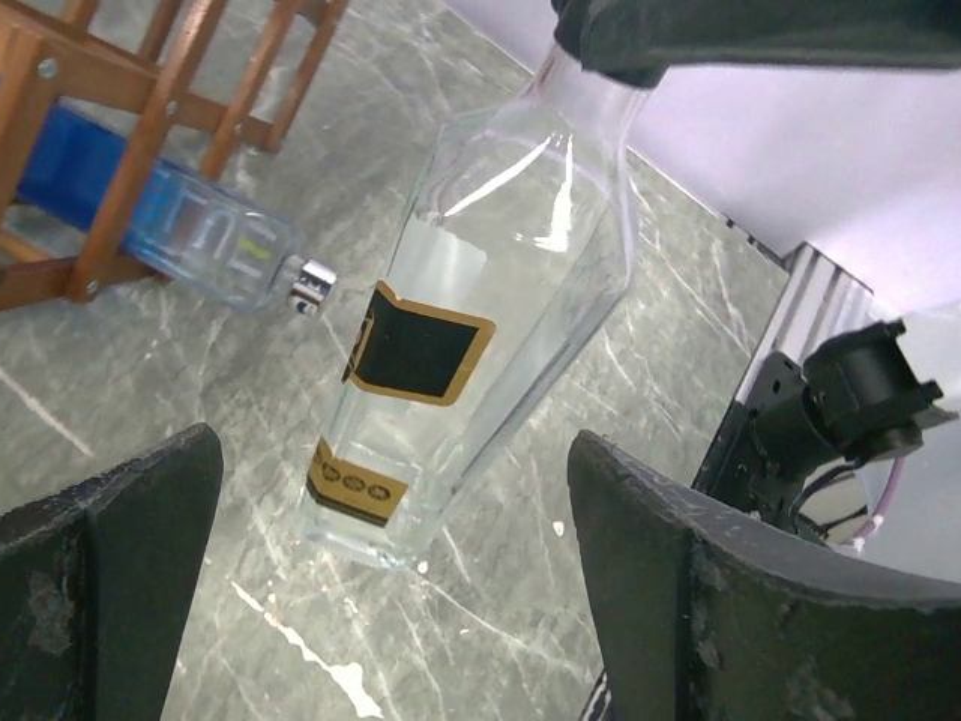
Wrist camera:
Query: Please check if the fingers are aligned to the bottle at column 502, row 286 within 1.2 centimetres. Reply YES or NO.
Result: NO.
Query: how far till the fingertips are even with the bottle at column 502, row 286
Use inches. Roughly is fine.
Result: 2
